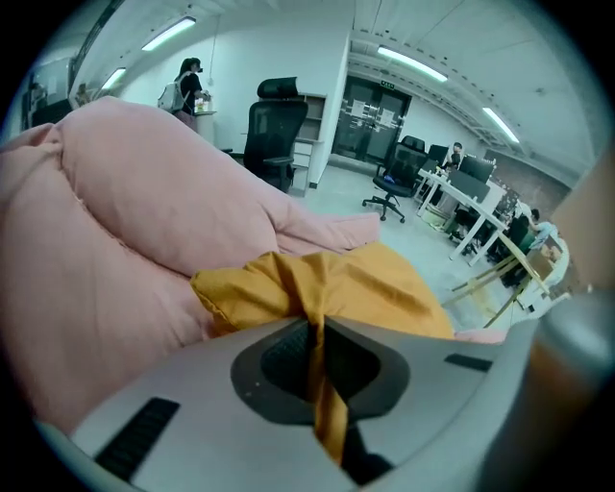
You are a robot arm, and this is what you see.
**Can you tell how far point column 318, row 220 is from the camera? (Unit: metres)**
It's about 0.304 m away.

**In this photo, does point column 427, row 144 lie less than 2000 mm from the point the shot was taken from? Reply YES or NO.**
NO

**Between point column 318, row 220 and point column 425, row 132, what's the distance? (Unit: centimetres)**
Looks like 509.5 cm.

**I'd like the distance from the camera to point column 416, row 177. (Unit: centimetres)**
Somewhere near 158.1 cm.

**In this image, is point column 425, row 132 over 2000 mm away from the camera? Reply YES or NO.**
YES

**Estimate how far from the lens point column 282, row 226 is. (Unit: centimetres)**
Point column 282, row 226 sits about 24.8 cm away.

